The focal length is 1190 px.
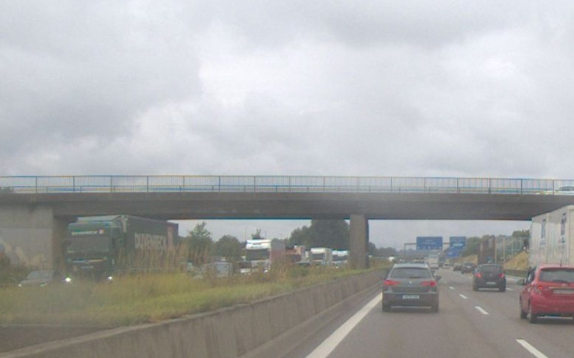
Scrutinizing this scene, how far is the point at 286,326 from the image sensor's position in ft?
66.2

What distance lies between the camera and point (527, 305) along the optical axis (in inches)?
1246

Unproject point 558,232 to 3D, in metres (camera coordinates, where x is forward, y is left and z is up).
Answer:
(54.10, -12.58, -2.37)

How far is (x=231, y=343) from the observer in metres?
14.4

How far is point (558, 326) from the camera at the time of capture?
2890cm

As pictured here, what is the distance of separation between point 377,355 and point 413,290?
13753 mm

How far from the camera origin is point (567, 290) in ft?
93.5

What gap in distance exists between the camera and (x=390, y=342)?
75.7ft

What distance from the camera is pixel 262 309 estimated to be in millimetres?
17579

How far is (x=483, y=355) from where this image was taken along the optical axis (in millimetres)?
20127

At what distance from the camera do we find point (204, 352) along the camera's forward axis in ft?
41.6

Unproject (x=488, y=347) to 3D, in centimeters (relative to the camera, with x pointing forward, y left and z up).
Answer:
(2204, -379, -302)

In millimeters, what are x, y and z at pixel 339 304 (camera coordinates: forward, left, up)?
(34030, -1490, -3416)
